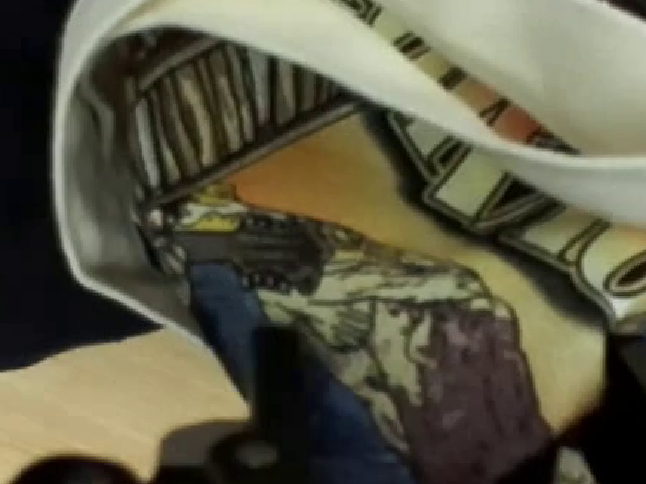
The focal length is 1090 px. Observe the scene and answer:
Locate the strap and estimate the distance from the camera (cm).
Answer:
(584, 187), 15.5 cm

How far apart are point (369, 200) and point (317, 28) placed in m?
0.027

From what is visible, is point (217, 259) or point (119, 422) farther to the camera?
point (119, 422)

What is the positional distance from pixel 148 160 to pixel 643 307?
0.261 ft

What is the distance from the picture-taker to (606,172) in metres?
0.151

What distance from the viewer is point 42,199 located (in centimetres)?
26.6

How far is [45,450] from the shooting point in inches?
13.00

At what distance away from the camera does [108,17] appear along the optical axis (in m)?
0.156

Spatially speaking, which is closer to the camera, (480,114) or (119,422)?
(480,114)

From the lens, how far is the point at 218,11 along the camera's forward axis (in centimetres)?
15.2

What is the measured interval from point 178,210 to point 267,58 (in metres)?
0.027

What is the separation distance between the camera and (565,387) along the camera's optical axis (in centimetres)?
15.3

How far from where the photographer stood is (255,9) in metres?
0.152

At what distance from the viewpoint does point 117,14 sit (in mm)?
154

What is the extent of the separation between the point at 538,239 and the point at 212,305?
0.050 meters

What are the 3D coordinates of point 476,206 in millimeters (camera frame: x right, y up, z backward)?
(23, 5, -165)

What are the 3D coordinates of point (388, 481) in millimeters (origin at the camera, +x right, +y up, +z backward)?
(9, -31, -141)
